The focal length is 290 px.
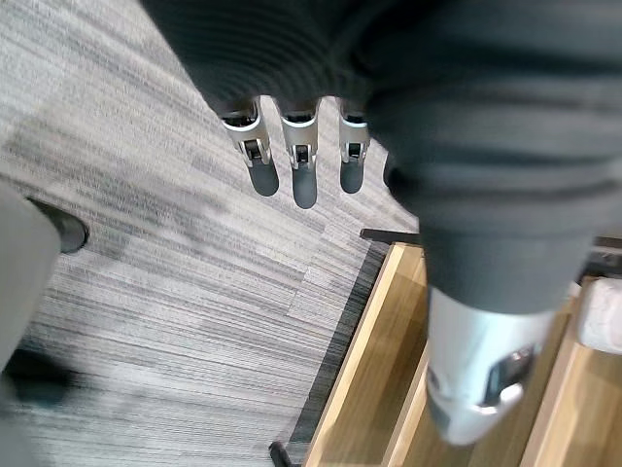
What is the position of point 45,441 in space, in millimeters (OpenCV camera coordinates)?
(-410, 298, 423)

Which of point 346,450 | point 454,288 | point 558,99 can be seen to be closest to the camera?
point 558,99

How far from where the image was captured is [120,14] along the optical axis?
43.4 centimetres

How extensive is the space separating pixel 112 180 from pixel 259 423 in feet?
1.731

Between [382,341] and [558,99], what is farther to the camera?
[382,341]

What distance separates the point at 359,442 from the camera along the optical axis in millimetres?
594

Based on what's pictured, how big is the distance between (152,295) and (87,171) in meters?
0.209

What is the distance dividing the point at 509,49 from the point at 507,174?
0.058 ft

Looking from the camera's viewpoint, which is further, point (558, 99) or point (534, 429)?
point (534, 429)

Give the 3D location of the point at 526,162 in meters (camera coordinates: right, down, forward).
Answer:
(0.032, -0.012, 0.045)

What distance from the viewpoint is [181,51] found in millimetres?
71

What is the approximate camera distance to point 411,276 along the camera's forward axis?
24.60 inches

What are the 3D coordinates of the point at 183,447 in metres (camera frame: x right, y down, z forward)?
(-0.249, 0.373, 0.527)

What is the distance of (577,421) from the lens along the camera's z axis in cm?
30.6

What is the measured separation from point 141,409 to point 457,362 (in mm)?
589

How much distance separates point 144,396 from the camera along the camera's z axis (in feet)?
1.596

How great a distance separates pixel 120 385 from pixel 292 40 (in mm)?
584

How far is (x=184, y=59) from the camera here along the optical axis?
75 millimetres

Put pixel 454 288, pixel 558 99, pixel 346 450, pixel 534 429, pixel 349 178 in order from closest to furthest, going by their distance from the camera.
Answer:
pixel 558 99 → pixel 454 288 → pixel 349 178 → pixel 534 429 → pixel 346 450

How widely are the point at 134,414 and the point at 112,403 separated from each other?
0.042m

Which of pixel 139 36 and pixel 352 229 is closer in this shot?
pixel 139 36

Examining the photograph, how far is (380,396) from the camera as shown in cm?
60.9

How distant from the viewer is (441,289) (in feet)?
0.212
